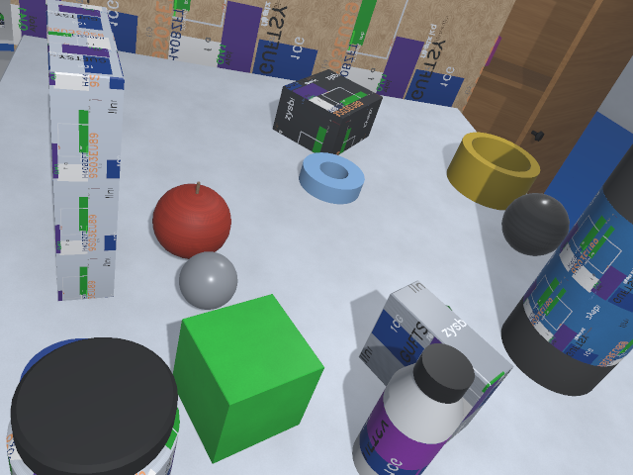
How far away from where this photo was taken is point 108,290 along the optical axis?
15.21 inches

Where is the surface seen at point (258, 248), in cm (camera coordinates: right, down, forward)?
(-5.1, 1.0, 47.6)

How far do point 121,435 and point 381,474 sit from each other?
7.12 inches

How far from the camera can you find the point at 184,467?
1.025 feet

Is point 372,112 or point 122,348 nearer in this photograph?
point 122,348

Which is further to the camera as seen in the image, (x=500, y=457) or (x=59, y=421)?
(x=500, y=457)

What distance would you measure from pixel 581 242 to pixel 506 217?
17.7 centimetres

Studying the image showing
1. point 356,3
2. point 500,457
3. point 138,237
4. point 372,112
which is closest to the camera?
point 500,457

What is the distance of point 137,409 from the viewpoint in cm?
20.8

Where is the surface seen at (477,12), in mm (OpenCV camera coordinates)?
(228, -320, 767)

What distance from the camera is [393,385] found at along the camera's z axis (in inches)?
12.05

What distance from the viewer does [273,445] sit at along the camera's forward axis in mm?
337

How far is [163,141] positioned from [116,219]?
0.239m

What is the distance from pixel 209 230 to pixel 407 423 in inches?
8.16

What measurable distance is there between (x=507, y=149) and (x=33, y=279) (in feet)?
1.824

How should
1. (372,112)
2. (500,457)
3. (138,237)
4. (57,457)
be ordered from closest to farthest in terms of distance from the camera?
(57,457)
(500,457)
(138,237)
(372,112)

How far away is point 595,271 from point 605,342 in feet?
0.194

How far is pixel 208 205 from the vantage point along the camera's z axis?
415 millimetres

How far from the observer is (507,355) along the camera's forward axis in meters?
0.457

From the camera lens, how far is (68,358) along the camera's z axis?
0.217m

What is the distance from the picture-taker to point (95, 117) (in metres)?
0.298

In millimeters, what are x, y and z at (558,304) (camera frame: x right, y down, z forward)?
(183, 51, 410)
